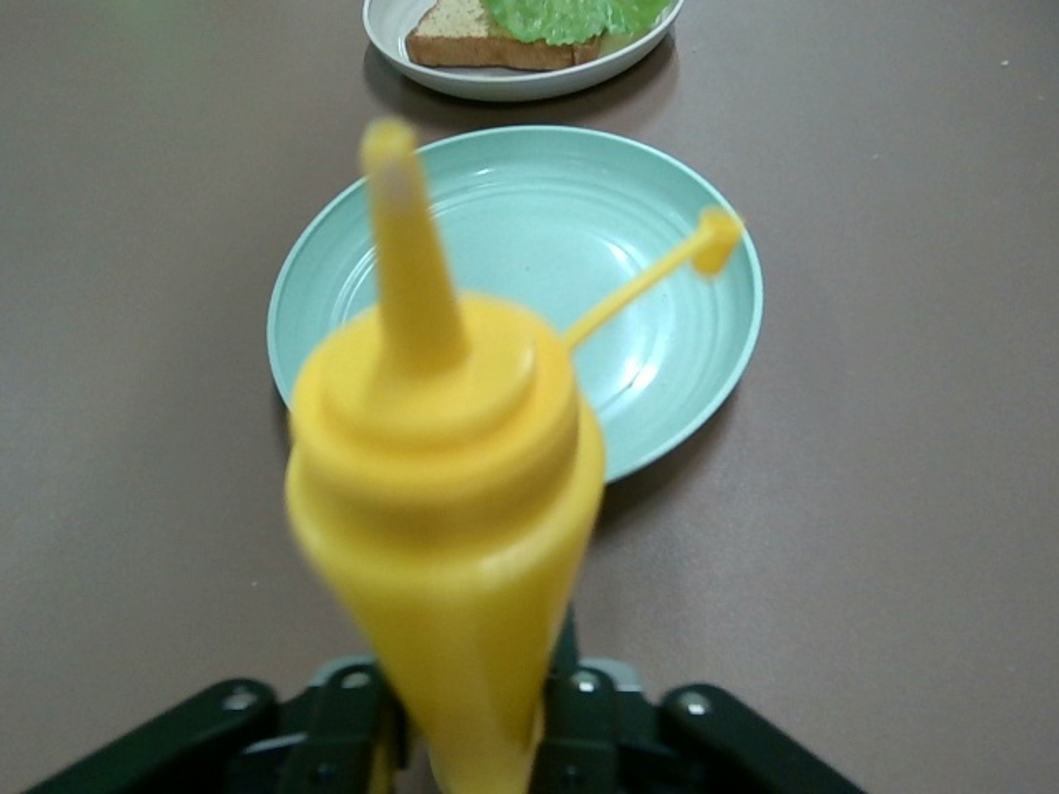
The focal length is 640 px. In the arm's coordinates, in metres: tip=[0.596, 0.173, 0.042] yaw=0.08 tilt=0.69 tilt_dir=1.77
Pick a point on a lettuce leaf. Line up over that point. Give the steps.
Lettuce leaf: pixel (565, 28)
Where the gripper would land: (491, 632)
Offset right in the picture ≈ 0.031 m
Offset up in the picture ≈ 0.327 m
Picture right, in the arm's axes = (cos(yaw), sin(yaw)) = (cos(0.08), sin(0.08)) = (0.997, 0.080)
Picture up, in the arm's axes = (-sin(yaw), cos(yaw)) = (-0.080, 0.997)
Move = offset right × picture right + offset up × picture up = 0.031 × (0.997, 0.080) + 0.327 × (-0.080, 0.997) = (0.005, 0.328) m
Goal = tip + move = (0.596, 0.173) + (0.005, 0.328) = (0.601, 0.501) m
Distance to move = √(0.005² + 0.328²) = 0.328 m
Lined up before the move (within 0.02 m)? 0.328 ≥ 0.02, so no
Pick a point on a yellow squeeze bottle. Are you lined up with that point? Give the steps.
Yellow squeeze bottle: pixel (447, 467)
Where the gripper would land: (491, 632)
Offset right in the picture ≈ 0.008 m, ignoring height (the point only appears left of the landing spot because of the viewpoint)
Offset up in the picture ≈ 0.001 m
Picture right, in the arm's axes = (cos(yaw), sin(yaw)) = (cos(0.08), sin(0.08)) = (0.997, 0.080)
Picture up, in the arm's axes = (-sin(yaw), cos(yaw)) = (-0.080, 0.997)
Move = offset right × picture right + offset up × picture up = 0.008 × (0.997, 0.080) + 0.001 × (-0.080, 0.997) = (0.008, 0.002) m
Goal = tip + move = (0.596, 0.173) + (0.008, 0.002) = (0.604, 0.175) m
Distance to move = √(0.008² + 0.002²) = 0.008 m
Lined up (within 0.02 m)? 0.008 < 0.02, so yes
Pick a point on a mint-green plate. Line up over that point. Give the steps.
Mint-green plate: pixel (553, 214)
Where the gripper would land: (491, 632)
Offset right in the picture ≈ 0.019 m
Offset up in the picture ≈ 0.200 m
Picture right, in the arm's axes = (cos(yaw), sin(yaw)) = (cos(0.08), sin(0.08)) = (0.997, 0.080)
Picture up, in the arm's axes = (-sin(yaw), cos(yaw)) = (-0.080, 0.997)
Move = offset right × picture right + offset up × picture up = 0.019 × (0.997, 0.080) + 0.200 × (-0.080, 0.997) = (0.003, 0.201) m
Goal = tip + move = (0.596, 0.173) + (0.003, 0.201) = (0.599, 0.374) m
Distance to move = √(0.003² + 0.201²) = 0.201 m
Lined up before the move (within 0.02 m)? 0.201 ≥ 0.02, so no
